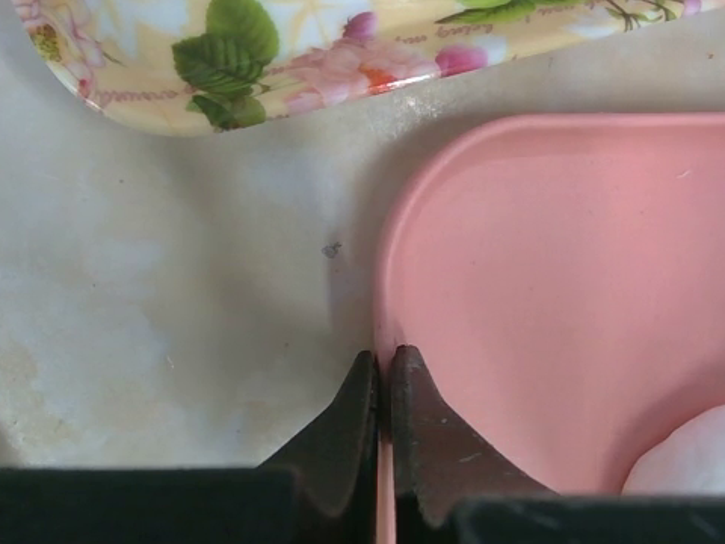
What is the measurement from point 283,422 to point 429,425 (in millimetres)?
60

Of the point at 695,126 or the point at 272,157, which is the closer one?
the point at 272,157

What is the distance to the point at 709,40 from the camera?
6.38 inches

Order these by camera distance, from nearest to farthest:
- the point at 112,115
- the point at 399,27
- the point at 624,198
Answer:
the point at 112,115
the point at 399,27
the point at 624,198

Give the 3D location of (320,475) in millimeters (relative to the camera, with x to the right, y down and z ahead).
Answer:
(-5, 25, 79)

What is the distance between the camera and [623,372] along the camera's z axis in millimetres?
174

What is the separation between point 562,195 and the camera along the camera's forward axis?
0.156m

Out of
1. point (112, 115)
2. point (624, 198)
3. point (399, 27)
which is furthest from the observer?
point (624, 198)

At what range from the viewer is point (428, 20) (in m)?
0.135

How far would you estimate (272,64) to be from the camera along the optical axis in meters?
0.126

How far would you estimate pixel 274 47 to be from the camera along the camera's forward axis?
0.127 metres

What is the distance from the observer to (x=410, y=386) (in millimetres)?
118

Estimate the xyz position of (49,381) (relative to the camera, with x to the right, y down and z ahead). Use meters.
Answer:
(-0.062, 0.022, 0.131)

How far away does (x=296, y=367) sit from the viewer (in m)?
0.148

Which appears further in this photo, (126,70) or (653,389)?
(653,389)

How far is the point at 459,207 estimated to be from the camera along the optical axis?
14.9cm

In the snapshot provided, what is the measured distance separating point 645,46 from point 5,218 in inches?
5.76

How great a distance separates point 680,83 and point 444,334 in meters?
0.088

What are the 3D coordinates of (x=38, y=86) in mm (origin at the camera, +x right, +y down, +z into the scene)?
(-58, -33, 119)

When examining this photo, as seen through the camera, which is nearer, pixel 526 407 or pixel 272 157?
pixel 272 157

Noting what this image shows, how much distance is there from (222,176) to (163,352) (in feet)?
0.127

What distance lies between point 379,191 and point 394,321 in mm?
30

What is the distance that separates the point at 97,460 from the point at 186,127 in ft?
0.242
